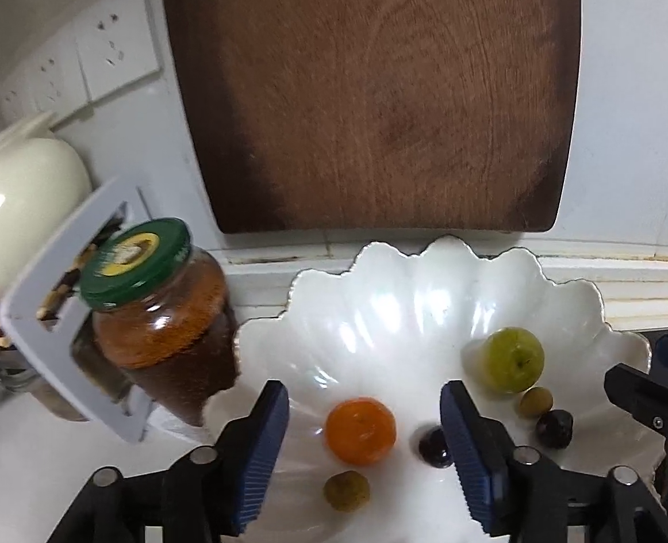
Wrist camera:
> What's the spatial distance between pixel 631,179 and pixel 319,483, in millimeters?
342mm
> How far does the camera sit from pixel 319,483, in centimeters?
19.3cm
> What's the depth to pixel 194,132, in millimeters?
230mm
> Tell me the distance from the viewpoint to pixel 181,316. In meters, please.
0.194m
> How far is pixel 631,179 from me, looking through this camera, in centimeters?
21.6cm
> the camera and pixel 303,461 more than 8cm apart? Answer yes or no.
yes
